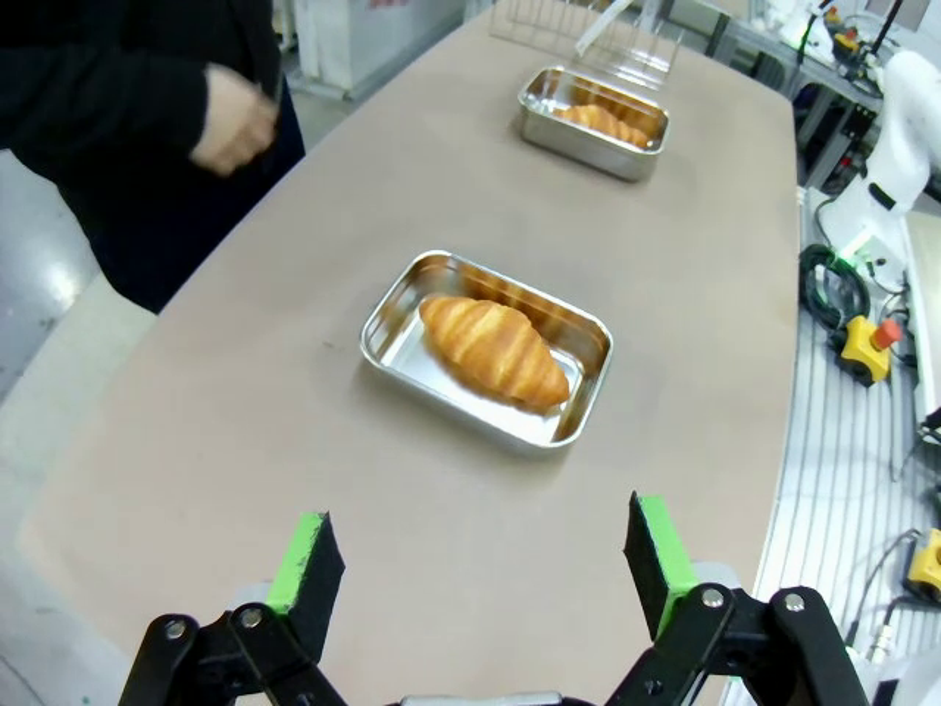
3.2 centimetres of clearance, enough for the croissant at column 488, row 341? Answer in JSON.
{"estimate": false}
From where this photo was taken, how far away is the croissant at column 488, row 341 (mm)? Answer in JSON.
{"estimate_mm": 434}
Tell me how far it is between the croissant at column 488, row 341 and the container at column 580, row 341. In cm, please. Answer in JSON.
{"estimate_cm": 9.0}
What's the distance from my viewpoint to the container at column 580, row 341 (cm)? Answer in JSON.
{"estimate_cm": 47.0}
